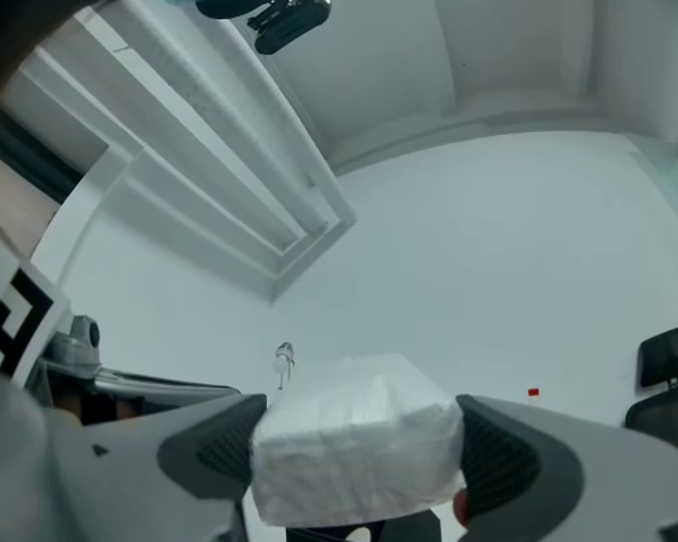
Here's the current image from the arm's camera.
What depth does the camera see the spot at pixel column 285, row 223 at? I need it in mm. Answer: 1254
Does this frame include the tissue pack? Answer: Yes.
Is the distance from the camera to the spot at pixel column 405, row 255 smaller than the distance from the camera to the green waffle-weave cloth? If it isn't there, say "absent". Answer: absent
